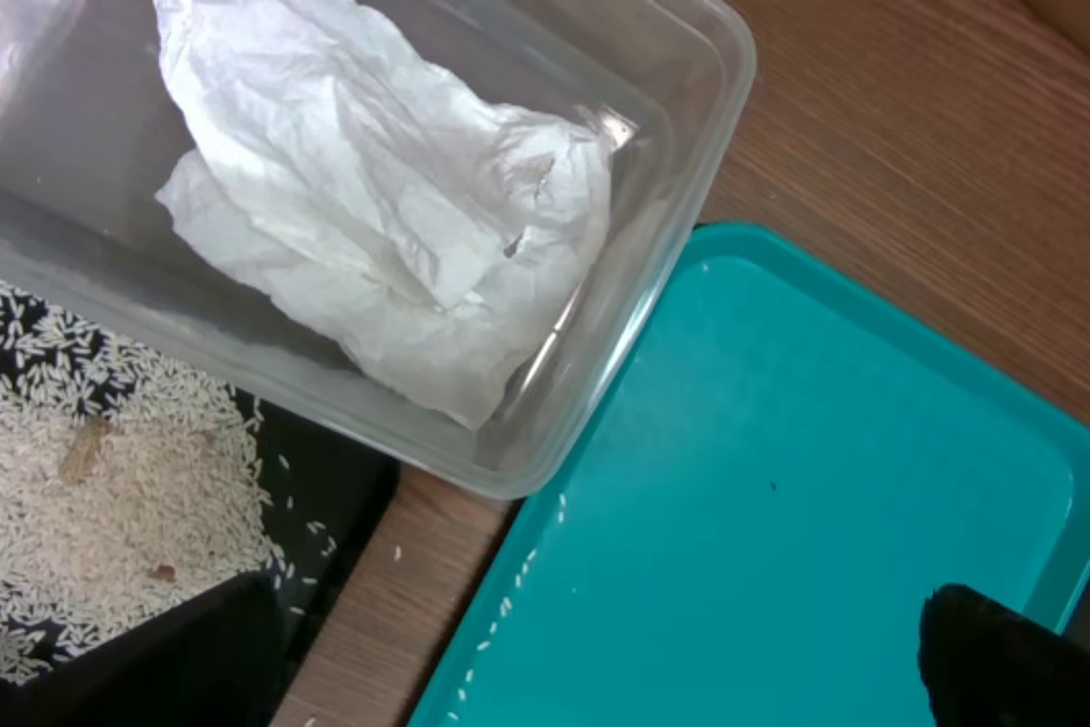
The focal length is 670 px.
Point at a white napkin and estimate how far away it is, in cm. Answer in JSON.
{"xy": [389, 199], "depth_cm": 25.0}
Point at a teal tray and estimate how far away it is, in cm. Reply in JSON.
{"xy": [816, 471], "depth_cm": 35.4}
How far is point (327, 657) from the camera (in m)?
0.31
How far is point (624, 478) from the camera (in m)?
0.34
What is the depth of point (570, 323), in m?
0.31
